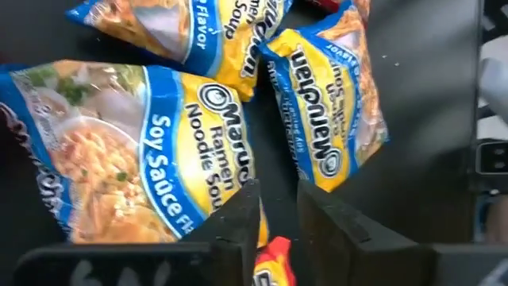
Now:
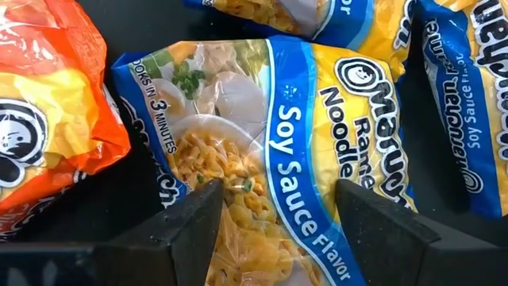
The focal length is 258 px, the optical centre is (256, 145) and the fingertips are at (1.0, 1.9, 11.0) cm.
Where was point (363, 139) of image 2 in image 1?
[218, 141]
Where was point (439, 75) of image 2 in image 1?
[281, 100]
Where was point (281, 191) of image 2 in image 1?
[150, 179]
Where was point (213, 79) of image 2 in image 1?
[96, 92]
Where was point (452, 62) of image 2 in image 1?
[282, 90]
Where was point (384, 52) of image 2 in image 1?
[234, 79]
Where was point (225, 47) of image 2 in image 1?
[106, 69]
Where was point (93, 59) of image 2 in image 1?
out of view
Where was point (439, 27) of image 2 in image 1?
[275, 65]
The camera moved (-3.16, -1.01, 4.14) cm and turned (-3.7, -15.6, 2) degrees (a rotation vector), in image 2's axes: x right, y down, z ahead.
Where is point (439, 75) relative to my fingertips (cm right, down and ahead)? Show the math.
Same point in image 1: (281, 100)
Lens distortion: small
Without the rotation = (281, 100) rotated by (3.7, 15.6, -2) degrees = (355, 77)
Disparity in x = 355 − 439 = -84 px
Pixels from centre = 355 − 256 = 99 px
Depth = (focal length × move right − pixels from centre × move ahead) / disparity = (258 × (-3.16) − 99 × 4.14) / (-84) = (-815.28 − 409.86) / (-84) = -1225.14 / (-84) = 14.6 cm
Right of the camera = (x − centre x) × depth / focal length = (439 − 256) × 14.6 / 258 = 10.4 cm
Down from the camera = (y − centre y) × depth / focal length = (75 − 145) × 14.6 / 258 = -4.0 cm
From the fingertips = (right, down, depth) − fingertips = (10.4, -4.0, 14.6) − (1.0, 1.9, 11.0) = (9.4, -5.9, 3.6) cm
If I closed now, would that point be between the fingertips? no
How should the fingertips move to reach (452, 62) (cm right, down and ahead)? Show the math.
Same point in image 1: (282, 90)
Lens distortion: small
Without the rotation = (282, 90) rotated by (3.7, 15.6, -2) degrees = (356, 66)
Disparity in x = 356 − 452 = -96 px
Pixels from centre = 356 − 256 = 100 px
Depth = (focal length × move right − pixels from centre × move ahead) / disparity = (258 × (-3.16) − 100 × 4.14) / (-96) = (-815.28 − 414) / (-96) = -1229.28 / (-96) = 12.8 cm
Right of the camera ≈ 9.9 cm
Down from the camera ≈ -4.2 cm
From the fingertips = (right, down, depth) − fingertips = (9.9, -4.2, 12.8) − (1.0, 1.9, 11.0) = (8.9, -6.1, 1.8) cm
If I closed now, would that point be between the fingertips? no
